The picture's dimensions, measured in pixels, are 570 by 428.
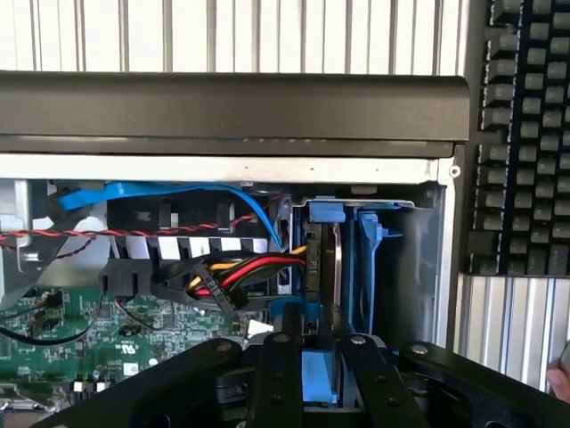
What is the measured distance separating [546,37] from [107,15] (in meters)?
0.374

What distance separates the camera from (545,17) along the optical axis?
0.275m

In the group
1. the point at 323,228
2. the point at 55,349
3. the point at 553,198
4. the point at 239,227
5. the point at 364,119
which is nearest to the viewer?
the point at 364,119

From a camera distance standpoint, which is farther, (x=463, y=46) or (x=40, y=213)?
(x=463, y=46)

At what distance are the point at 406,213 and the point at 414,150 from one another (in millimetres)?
58

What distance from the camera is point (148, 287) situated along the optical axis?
0.776ft

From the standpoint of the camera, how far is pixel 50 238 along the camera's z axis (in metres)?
0.175

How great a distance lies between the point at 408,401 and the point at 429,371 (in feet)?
0.083

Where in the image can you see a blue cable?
(160, 189)

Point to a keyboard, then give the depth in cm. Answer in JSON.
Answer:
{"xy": [525, 133], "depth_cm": 28.2}

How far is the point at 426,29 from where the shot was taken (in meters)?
0.313

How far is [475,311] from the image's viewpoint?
1.100ft

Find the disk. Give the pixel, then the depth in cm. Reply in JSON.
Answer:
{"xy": [336, 267], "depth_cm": 17.5}

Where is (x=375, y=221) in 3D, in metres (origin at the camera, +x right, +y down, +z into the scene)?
(0.047, 0.002, 0.182)

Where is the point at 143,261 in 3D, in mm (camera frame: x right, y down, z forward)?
(-94, 29, 233)

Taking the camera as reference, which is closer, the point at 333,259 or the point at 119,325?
the point at 333,259

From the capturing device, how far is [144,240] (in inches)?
8.97

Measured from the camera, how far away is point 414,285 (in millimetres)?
199

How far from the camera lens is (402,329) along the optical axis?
208mm

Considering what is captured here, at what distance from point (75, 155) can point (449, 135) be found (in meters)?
0.162
